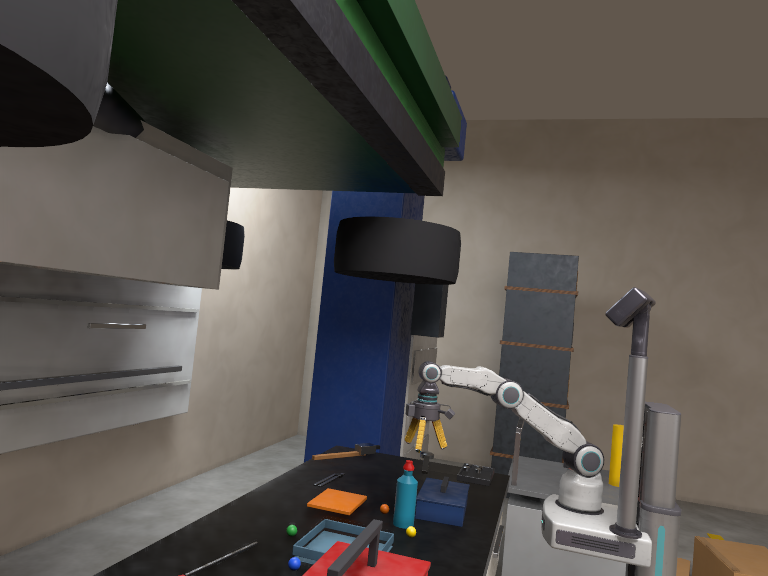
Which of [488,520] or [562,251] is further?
[562,251]

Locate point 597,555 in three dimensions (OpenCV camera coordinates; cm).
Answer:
(62.4, 78.2, 162.7)

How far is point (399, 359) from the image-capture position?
3.761 metres

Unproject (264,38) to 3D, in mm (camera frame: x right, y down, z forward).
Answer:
(-338, -706, 1574)

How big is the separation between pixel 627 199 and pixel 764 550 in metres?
3.484

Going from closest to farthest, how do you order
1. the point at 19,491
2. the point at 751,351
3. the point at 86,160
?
the point at 86,160 → the point at 19,491 → the point at 751,351

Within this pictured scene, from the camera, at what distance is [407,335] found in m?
3.921

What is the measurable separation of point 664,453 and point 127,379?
10.647ft

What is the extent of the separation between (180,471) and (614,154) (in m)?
5.152

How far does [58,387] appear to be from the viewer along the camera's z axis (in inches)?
124.66

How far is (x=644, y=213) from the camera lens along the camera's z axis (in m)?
5.700

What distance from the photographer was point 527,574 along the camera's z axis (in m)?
2.629

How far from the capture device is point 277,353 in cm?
594.7

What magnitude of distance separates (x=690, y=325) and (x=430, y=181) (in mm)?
4046

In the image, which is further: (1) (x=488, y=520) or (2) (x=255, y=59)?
(1) (x=488, y=520)

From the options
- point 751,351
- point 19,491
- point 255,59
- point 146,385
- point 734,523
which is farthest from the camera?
point 751,351

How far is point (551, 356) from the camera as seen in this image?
16.136 ft

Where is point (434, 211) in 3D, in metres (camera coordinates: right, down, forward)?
(0.575, -0.870, 6.328)

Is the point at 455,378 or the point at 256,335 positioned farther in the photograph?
the point at 256,335

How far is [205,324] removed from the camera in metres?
4.659

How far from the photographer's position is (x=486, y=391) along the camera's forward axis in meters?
1.786

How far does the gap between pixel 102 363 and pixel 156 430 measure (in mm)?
926

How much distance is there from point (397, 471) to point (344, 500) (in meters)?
0.594
